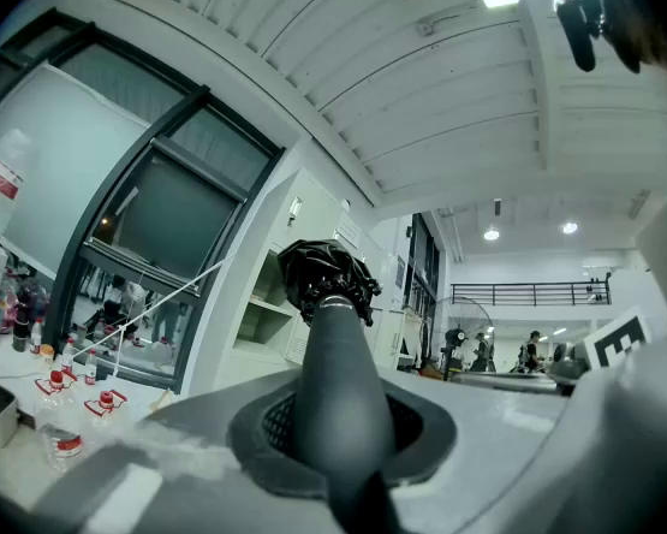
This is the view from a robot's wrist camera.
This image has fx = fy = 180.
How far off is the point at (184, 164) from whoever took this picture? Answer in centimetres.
About 95.4 centimetres.
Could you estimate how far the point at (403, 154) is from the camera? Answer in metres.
About 1.510 metres.
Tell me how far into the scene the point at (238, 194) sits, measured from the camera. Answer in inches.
About 49.1 inches.
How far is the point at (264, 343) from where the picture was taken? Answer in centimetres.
About 88.4 centimetres.
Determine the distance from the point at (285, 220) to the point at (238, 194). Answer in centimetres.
About 78.2 centimetres.
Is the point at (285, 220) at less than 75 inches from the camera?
Yes.
